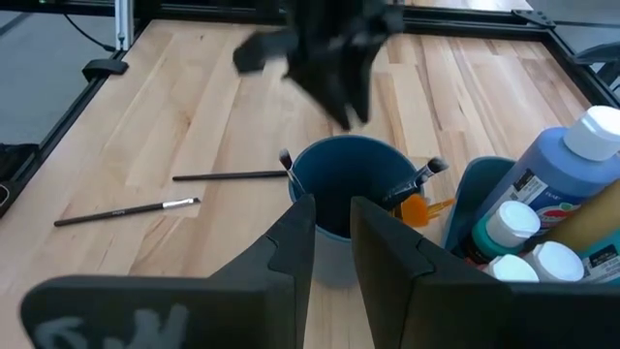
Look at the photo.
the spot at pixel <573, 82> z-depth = 495 mm
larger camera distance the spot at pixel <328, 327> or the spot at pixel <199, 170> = the spot at pixel <199, 170>
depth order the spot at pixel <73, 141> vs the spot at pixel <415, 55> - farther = the spot at pixel <415, 55>
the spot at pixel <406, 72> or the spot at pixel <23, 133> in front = the spot at pixel <23, 133>
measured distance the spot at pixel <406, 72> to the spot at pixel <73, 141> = 473 mm
